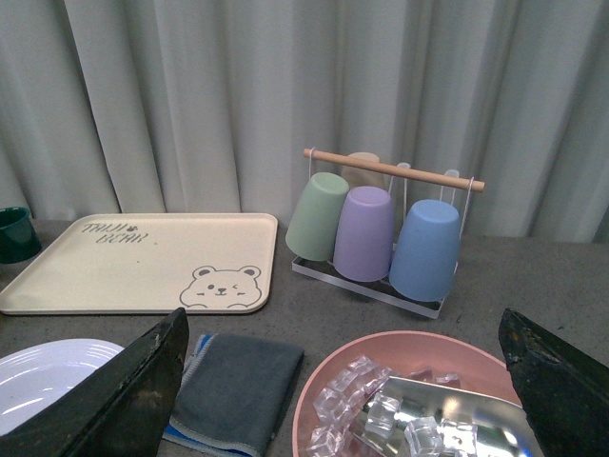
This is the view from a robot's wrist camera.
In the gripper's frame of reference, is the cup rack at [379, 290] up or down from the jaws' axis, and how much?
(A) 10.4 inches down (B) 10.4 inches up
A

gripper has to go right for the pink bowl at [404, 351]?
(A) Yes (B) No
A

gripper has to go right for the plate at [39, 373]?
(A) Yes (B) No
B

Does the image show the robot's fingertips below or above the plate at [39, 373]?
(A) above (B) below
A

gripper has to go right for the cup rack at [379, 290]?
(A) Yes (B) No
A

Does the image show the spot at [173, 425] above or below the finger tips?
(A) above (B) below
B

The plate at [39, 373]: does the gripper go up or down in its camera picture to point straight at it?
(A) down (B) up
A

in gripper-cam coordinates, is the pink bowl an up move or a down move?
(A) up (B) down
B

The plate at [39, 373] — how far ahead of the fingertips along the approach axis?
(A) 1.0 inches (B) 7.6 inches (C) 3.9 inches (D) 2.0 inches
B

